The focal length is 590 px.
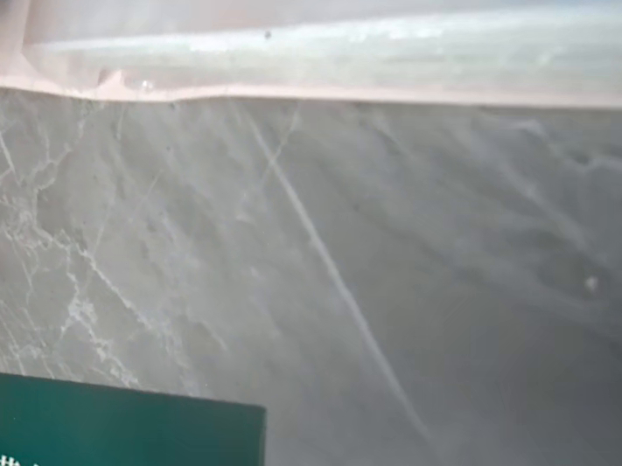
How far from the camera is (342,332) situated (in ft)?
0.367

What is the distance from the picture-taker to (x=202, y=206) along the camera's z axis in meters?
0.129

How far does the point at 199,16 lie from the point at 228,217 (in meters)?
0.036

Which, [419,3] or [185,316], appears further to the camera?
[185,316]

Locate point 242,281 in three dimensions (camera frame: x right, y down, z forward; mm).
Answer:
(-14, 9, 122)

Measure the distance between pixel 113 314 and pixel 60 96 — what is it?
6.0 centimetres

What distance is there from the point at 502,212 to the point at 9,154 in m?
0.130

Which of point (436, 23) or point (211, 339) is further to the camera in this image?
point (211, 339)

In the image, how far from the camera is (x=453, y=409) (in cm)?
10.3

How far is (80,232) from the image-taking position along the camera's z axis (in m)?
0.144

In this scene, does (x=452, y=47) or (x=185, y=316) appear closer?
(x=452, y=47)

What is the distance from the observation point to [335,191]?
0.387 ft

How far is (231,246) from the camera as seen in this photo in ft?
0.410

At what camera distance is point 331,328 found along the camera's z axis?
113mm

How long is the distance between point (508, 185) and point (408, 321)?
0.024 m

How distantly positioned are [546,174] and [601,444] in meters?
0.038

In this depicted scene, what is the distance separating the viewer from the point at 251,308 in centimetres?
12.0

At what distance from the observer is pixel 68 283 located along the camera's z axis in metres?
0.143

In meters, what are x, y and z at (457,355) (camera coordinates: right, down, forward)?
(0.022, 0.019, 0.104)

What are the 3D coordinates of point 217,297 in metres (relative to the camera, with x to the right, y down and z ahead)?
(-0.020, 0.013, 0.124)

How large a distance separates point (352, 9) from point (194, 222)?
51 mm
